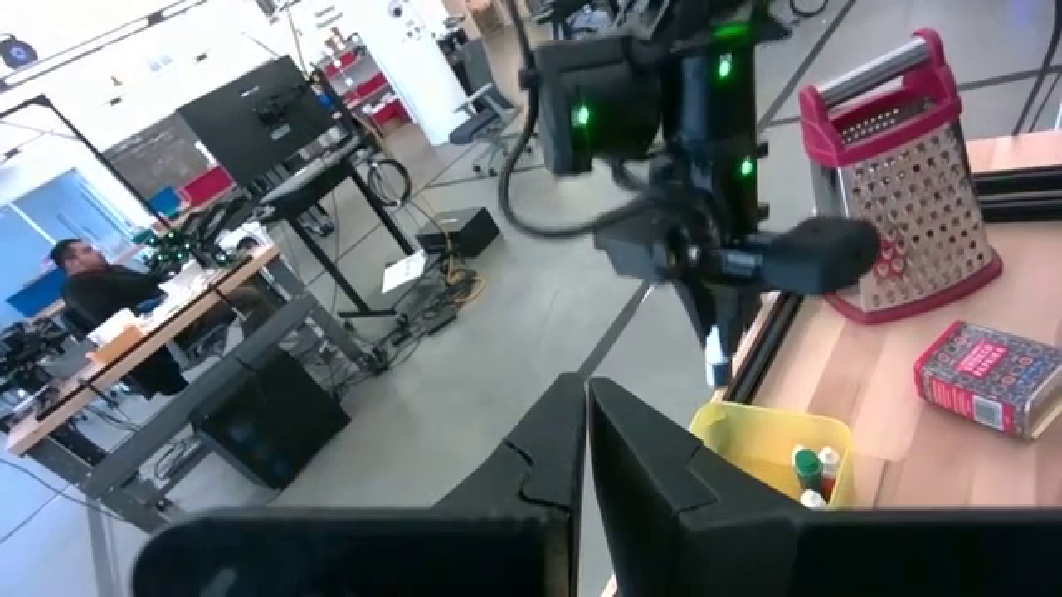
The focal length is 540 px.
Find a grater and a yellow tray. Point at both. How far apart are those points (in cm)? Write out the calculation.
Grater: pixel (883, 140), depth: about 45.8 cm
Yellow tray: pixel (750, 433), depth: about 47.5 cm
Gap across the image: about 27.9 cm
Depth gap = 47.5 - 45.8 = 1.7 cm
Distance = sqrt(gap across the image^2 + depth gap^2) = sqrt(27.9^2 + 1.7^2) = 28.0 cm
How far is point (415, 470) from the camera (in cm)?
213.1
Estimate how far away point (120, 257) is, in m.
2.958
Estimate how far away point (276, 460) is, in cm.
247.8
